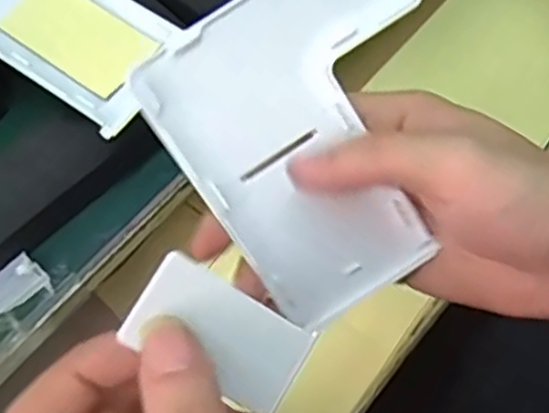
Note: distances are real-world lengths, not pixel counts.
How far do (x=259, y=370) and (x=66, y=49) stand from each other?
0.22 metres

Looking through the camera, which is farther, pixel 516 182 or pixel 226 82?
pixel 226 82

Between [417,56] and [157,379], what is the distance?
1.364ft

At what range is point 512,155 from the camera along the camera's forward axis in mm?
246

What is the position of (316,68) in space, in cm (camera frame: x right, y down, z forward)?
(1.6, -5.1, 26.3)

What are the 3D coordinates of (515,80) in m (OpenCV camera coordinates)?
(0.184, -0.096, 0.529)

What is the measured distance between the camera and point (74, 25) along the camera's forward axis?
37.5 centimetres

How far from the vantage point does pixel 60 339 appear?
0.43 meters

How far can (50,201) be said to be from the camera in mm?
347

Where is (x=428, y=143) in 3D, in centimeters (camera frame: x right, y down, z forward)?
(5.3, -2.2, 24.1)

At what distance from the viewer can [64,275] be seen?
35.8 centimetres

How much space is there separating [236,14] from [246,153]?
5.2 cm

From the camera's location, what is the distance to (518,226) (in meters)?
0.24

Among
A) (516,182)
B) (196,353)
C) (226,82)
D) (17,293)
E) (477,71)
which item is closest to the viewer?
(196,353)

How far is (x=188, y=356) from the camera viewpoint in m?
0.20

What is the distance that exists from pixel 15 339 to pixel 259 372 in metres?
0.17

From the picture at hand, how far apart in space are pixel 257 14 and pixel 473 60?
0.33m

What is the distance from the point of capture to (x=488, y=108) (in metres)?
0.55

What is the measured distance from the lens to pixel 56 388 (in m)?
0.21

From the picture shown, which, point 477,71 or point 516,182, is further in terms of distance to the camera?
point 477,71

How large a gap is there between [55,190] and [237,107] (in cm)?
12.6

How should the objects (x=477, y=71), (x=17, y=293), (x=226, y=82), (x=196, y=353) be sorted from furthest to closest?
(x=477, y=71)
(x=17, y=293)
(x=226, y=82)
(x=196, y=353)

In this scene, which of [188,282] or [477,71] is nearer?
[188,282]
